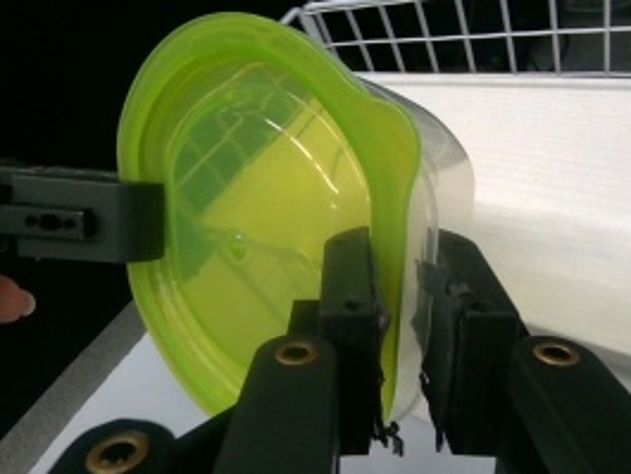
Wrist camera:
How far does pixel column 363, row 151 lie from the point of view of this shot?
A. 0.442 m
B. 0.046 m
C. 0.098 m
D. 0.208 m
C. 0.098 m
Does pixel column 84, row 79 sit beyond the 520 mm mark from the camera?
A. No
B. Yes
B. Yes
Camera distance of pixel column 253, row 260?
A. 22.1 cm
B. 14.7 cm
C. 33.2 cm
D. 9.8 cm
B. 14.7 cm
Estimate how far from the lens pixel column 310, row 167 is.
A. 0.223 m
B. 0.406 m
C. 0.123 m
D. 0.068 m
C. 0.123 m
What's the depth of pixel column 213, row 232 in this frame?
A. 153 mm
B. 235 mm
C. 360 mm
A. 153 mm
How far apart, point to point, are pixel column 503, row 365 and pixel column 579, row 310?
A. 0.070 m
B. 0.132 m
B. 0.132 m
